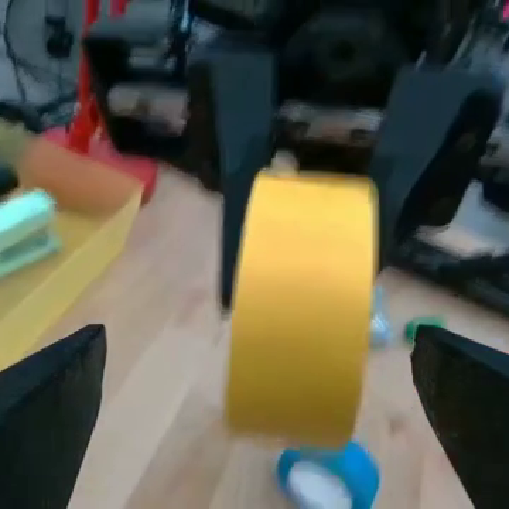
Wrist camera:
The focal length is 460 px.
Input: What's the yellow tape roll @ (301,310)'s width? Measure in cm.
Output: It's about 2.6 cm across.
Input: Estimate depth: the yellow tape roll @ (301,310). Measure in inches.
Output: Depth: 3.3 in.
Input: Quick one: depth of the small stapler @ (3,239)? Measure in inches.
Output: Around 14.7 in.
